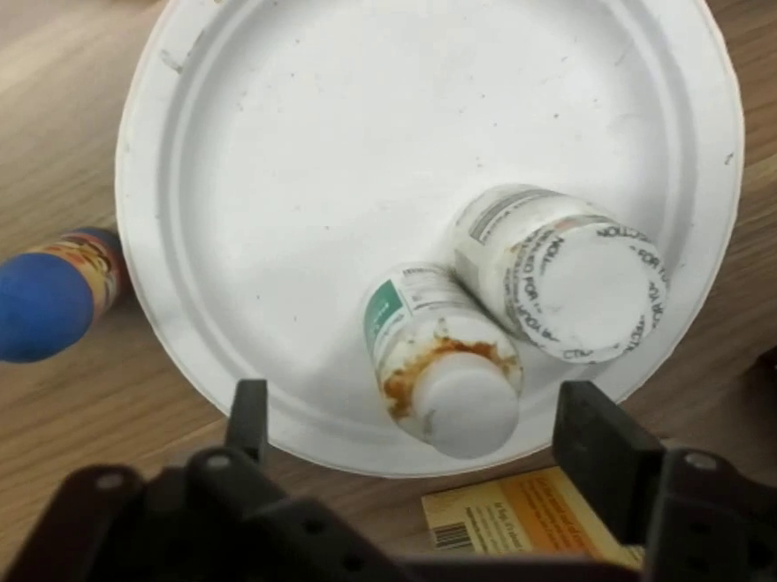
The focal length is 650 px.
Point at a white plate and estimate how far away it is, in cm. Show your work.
Pixel: (335, 177)
Endpoints: (123, 239), (729, 239)
Span in the image = 729 − 123 = 606 px
Real span ≈ 21.4 cm
Distance = focal length × real span ÷ span in the image = 650 × 21.4 ÷ 606 = 23.0 cm
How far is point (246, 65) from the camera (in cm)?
23.0
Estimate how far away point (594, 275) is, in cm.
16.8
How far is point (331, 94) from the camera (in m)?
0.236
